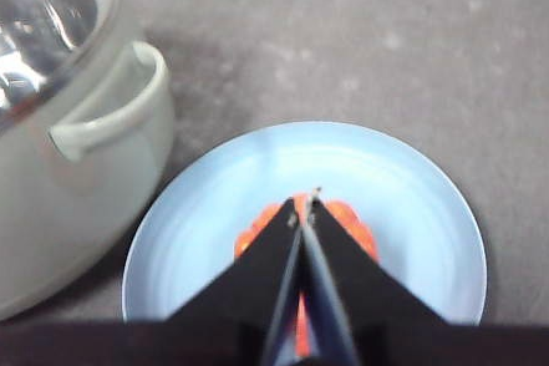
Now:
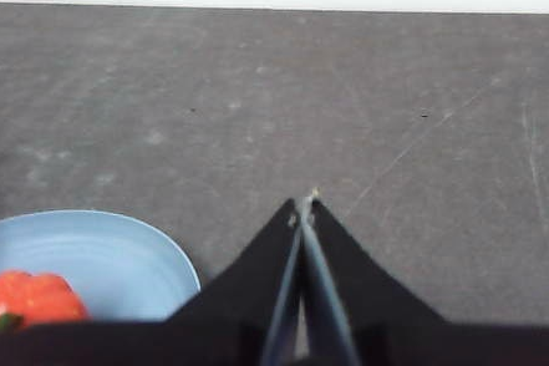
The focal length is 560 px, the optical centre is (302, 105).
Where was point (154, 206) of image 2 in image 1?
[404, 119]
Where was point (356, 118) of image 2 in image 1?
out of view
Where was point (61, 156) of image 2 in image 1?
[303, 55]
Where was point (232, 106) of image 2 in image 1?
[472, 5]
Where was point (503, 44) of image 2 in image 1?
out of view
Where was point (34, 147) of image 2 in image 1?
[276, 44]
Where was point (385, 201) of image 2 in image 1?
out of view
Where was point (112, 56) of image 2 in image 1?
out of view
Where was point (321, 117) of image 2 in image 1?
out of view
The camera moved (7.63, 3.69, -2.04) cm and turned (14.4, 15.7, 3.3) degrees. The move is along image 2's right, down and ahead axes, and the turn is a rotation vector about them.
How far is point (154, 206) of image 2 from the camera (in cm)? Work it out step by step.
In image 1: (404, 119)
Lens distortion: small
Without the rotation = (404, 119) rotated by (-14.4, -15.7, -3.3) degrees = (254, 262)
Parallax in x = 254 − 154 = 100 px
Pixels from centre = 254 − 302 = -48 px
Depth = (focal length × move right − pixels from centre × move ahead) / parallax = (560 × 7.63 − (-48) × (-2.04)) / 100 = (4272.8 − 97.92) / 100 = 4174.88 / 100 = 41.7 cm
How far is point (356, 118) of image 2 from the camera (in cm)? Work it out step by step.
In image 1: out of view, so can't triangulate
Depth ≈ 53.1 cm
